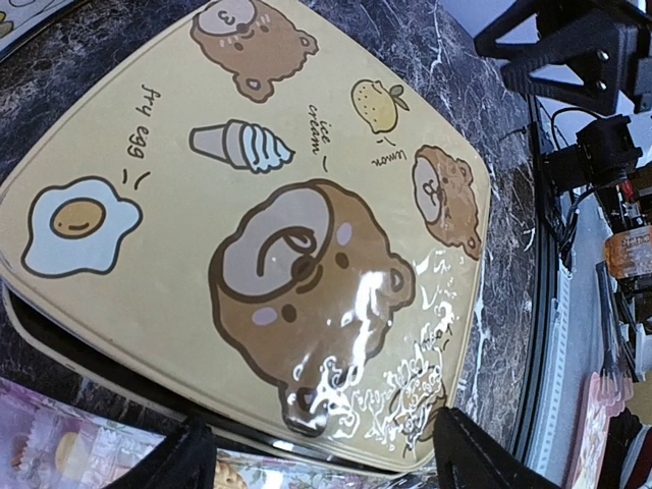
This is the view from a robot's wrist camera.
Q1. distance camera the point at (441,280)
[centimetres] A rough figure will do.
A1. Approx. 16 centimetres.

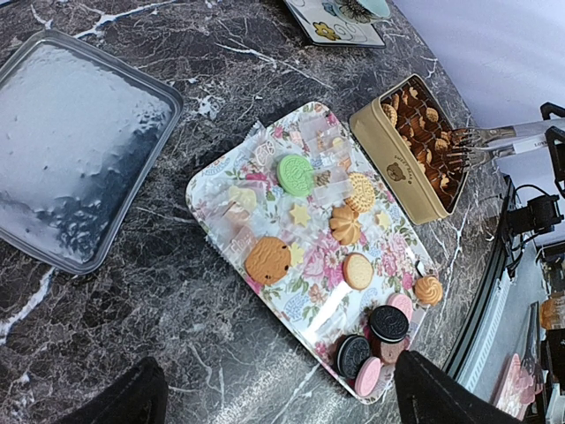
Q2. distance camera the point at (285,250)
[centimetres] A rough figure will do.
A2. Approx. 27 centimetres.

